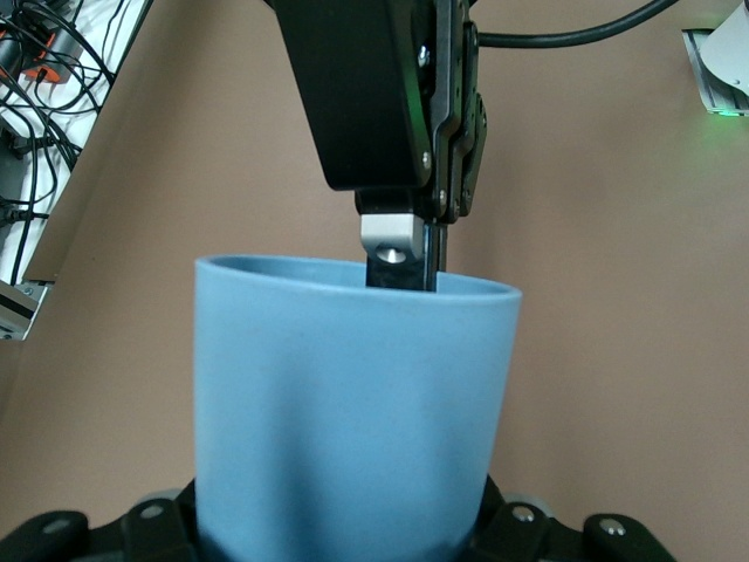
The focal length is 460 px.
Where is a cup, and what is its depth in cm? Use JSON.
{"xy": [349, 397], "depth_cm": 8.7}
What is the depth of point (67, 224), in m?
0.59
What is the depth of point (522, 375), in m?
0.51
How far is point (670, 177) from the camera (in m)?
0.63
